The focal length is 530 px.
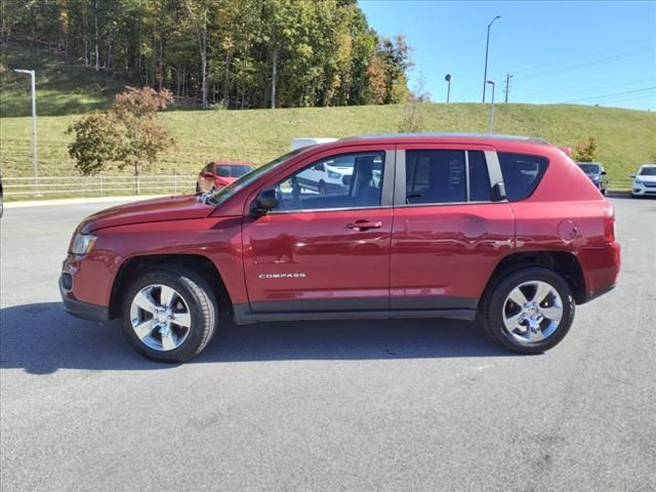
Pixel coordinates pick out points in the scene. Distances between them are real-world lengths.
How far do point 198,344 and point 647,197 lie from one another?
27.8 meters

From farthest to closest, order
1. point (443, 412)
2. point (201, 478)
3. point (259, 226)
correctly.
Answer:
point (259, 226) > point (443, 412) > point (201, 478)

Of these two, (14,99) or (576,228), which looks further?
(14,99)

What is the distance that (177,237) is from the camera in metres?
4.03

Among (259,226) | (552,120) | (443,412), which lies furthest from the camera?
(552,120)

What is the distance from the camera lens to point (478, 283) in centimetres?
426

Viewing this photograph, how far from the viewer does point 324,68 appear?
74.9 meters

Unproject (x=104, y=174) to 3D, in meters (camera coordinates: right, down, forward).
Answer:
(-11.94, -3.80, 28.36)

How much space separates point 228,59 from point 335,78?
15.3 meters

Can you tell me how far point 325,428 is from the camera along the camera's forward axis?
3.19m

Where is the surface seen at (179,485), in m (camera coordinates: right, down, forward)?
(-0.74, 1.20, 2.67)

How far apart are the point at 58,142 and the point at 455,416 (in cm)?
4310

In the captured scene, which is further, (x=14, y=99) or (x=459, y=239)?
(x=14, y=99)

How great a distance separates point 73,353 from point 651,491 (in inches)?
163

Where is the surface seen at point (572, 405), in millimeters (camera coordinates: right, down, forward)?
(1610, 1050, 3504)

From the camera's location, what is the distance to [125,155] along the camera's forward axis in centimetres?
2369

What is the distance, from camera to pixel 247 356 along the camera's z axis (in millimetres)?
4375

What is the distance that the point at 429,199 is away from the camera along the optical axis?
4.23 metres

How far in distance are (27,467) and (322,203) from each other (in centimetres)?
256

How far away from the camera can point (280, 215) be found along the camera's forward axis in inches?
161

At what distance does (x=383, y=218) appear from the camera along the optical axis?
4.12 m

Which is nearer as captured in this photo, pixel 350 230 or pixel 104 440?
pixel 104 440

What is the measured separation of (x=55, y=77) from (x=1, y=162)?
52.4 meters
